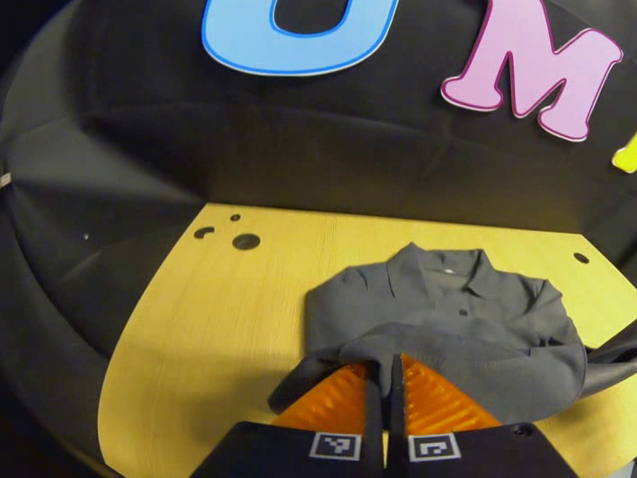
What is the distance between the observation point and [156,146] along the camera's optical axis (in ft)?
1.61

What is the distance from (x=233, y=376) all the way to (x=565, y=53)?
29.95 inches

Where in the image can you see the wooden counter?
(236, 307)

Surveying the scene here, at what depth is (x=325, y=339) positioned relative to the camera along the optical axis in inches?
14.05

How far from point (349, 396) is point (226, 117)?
504 millimetres

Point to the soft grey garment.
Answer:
[442,326]

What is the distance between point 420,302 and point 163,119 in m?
0.59

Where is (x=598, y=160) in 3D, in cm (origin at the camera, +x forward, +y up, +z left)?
(40.2, 21.4, -63.3)

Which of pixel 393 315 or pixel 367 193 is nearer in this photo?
pixel 393 315

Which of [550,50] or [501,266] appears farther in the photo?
[501,266]

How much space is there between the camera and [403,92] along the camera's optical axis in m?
0.40

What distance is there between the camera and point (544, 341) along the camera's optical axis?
0.33 m

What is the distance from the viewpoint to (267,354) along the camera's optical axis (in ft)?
1.16

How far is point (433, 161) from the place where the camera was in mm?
507

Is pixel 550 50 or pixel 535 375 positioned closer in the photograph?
pixel 535 375

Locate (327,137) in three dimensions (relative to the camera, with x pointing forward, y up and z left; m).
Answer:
(0.485, 0.203, -0.009)

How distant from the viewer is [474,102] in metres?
0.38

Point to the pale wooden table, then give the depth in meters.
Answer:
[208, 334], 0.373 meters

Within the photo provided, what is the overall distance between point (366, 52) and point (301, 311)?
45.4 cm

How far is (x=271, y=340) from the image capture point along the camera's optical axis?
376 millimetres
